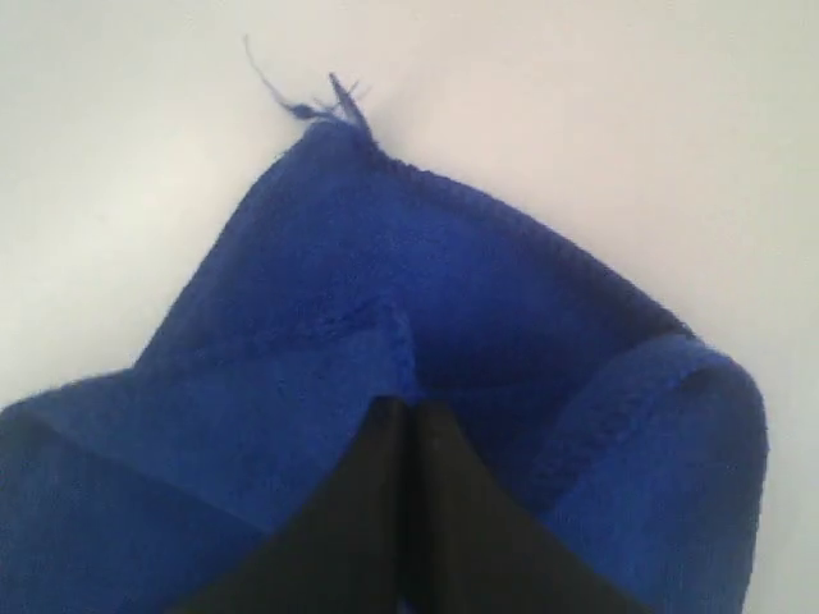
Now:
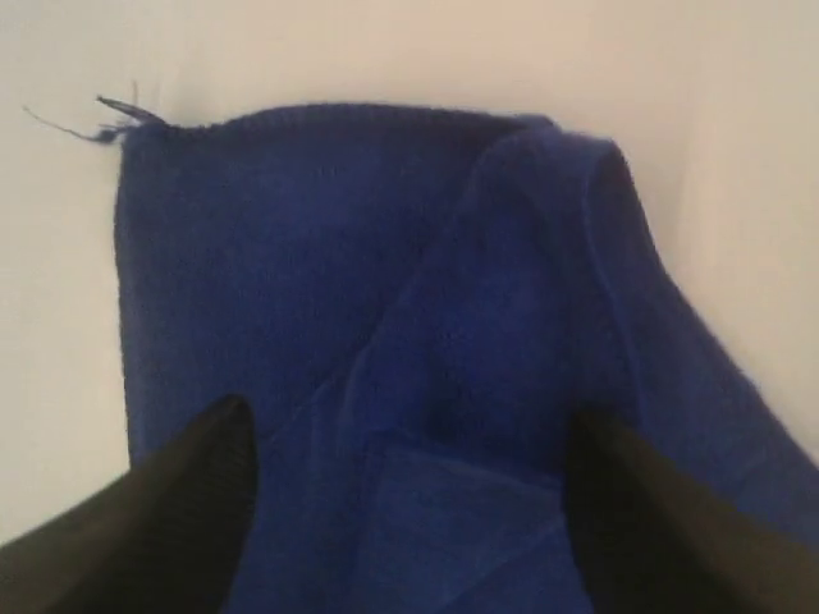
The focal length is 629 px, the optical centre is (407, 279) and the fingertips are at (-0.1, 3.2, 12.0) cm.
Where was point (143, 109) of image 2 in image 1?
[360, 112]
